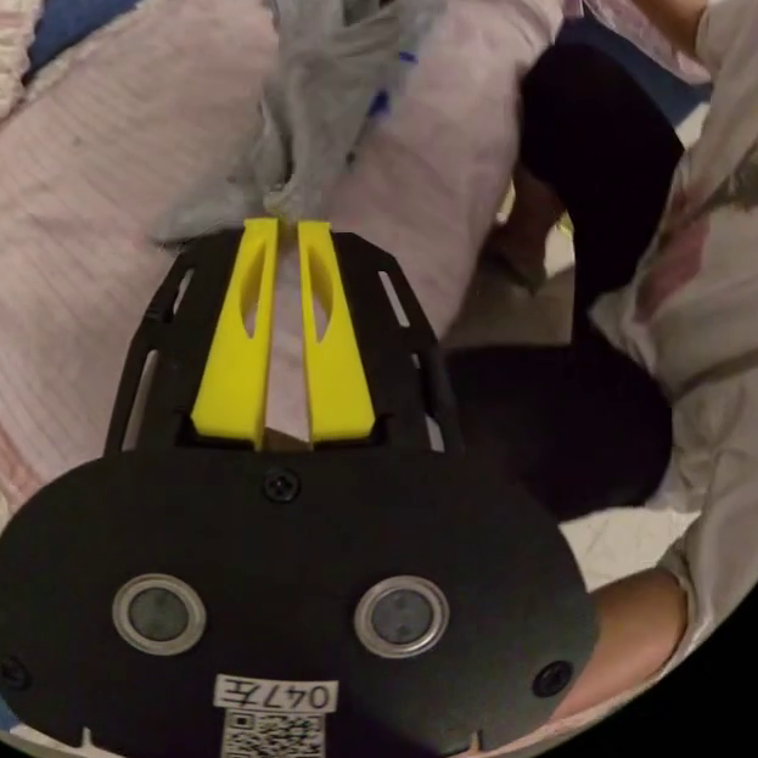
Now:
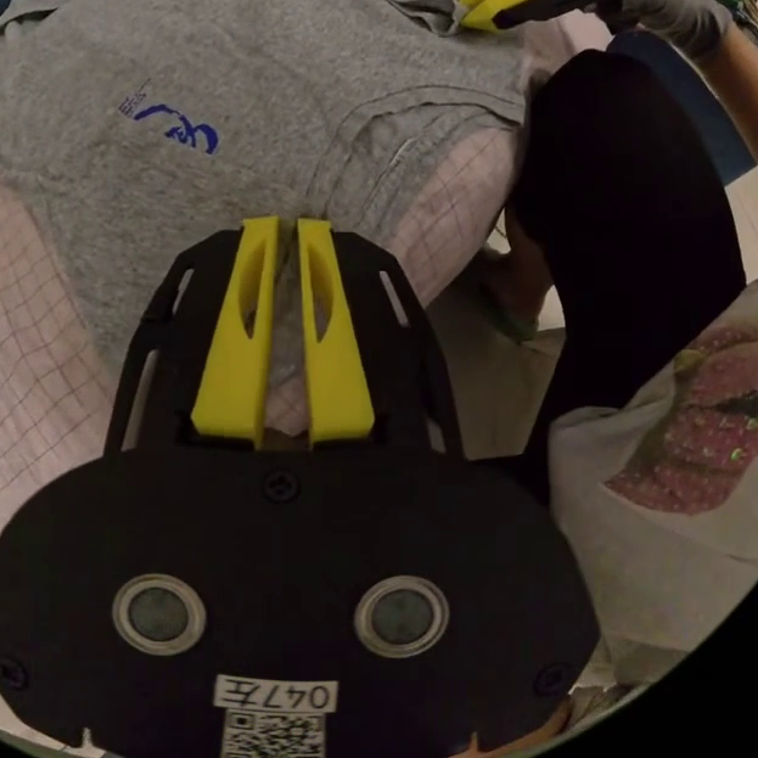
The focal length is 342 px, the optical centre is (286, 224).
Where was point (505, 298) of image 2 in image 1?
[513, 254]
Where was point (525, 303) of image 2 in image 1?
[532, 253]
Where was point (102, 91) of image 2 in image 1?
[218, 112]
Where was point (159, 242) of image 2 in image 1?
[326, 208]
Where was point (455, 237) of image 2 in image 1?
[495, 180]
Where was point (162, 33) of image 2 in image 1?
[250, 66]
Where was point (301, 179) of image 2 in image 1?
[405, 153]
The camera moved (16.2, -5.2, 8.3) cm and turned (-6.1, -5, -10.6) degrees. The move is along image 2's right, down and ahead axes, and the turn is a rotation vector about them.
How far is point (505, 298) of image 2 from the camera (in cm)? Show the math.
In image 1: (513, 254)
Lens distortion: too large to triangulate
Estimated depth: about 65.6 cm
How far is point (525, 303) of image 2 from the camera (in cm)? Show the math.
In image 1: (532, 253)
Lens distortion: too large to triangulate
Estimated depth: about 60.6 cm
